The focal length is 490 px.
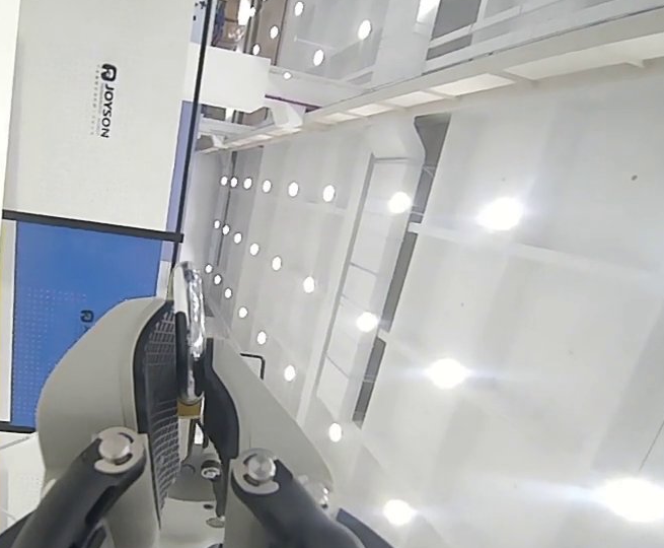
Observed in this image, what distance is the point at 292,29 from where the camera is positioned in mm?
7193

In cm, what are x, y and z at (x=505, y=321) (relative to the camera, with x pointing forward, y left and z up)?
(463.2, -145.7, -42.5)

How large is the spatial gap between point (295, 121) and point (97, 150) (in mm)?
4350

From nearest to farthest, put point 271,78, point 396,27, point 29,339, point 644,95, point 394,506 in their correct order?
point 29,339 → point 644,95 → point 394,506 → point 396,27 → point 271,78

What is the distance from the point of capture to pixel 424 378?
201.06 inches

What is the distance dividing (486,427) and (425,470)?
2.595 ft

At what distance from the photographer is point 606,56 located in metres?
4.203

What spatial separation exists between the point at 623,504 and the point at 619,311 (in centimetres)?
140.8

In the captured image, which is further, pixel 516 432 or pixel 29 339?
pixel 516 432

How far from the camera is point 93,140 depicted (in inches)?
102.74

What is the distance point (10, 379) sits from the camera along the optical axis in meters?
2.767

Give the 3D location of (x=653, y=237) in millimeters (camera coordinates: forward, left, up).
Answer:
(3982, -2191, 225)

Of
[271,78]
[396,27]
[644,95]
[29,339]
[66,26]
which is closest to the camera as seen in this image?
[66,26]

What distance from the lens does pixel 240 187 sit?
7.437m

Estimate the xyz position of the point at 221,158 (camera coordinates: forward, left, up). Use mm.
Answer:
(7389, 1631, 1731)

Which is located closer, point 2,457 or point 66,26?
point 66,26

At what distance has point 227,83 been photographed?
599.5cm

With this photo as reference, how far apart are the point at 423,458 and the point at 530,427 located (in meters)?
1.099

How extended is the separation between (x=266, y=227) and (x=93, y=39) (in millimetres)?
5033

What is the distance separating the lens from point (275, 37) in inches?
284.75

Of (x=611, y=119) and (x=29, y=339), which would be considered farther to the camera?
(x=611, y=119)

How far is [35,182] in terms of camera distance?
253.5cm

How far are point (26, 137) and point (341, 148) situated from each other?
4615 mm
